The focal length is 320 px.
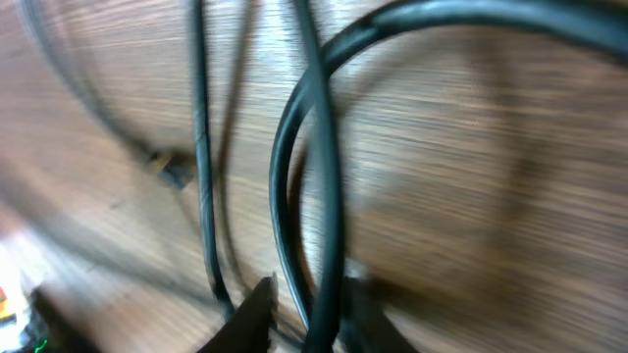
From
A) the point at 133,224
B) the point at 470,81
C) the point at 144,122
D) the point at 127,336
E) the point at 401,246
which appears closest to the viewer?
the point at 470,81

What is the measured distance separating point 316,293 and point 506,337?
55 mm

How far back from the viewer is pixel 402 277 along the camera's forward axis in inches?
3.56

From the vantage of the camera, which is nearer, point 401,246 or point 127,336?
point 401,246

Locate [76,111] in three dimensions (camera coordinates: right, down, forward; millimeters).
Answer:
(-145, -40, 194)

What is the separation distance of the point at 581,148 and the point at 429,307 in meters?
0.054

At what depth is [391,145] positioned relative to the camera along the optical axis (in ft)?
0.266

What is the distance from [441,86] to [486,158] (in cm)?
1.9

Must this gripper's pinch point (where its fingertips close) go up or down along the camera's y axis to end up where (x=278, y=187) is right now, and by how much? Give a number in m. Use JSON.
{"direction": "up", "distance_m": 0.031}

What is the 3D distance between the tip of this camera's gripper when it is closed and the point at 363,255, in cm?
1.9

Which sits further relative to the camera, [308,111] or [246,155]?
[246,155]

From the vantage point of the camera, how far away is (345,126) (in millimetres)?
87

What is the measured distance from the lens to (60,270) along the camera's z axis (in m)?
0.354

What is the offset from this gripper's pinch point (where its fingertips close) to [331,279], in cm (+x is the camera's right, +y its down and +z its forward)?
(0.6, -0.2, 0.4)

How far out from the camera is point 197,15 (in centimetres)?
10.8

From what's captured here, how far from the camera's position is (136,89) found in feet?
0.477

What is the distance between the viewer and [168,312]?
7.96 inches

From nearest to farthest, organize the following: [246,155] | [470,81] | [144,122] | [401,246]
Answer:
[470,81] < [401,246] < [246,155] < [144,122]

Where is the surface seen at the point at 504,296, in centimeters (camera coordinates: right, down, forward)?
(4.6, 2.9, 7.5)

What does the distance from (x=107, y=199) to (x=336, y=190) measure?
0.183 meters

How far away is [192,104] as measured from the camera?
12.4 cm

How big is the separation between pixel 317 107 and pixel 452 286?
59 mm

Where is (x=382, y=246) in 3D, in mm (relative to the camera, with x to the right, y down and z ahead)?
(21, 20, 92)

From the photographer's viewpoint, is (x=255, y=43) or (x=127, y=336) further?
(x=127, y=336)

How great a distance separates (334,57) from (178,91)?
7.6cm

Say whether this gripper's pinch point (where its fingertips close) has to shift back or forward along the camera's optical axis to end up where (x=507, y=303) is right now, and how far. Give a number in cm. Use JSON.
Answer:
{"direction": "back", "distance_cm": 2.0}

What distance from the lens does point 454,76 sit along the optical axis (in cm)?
6.8
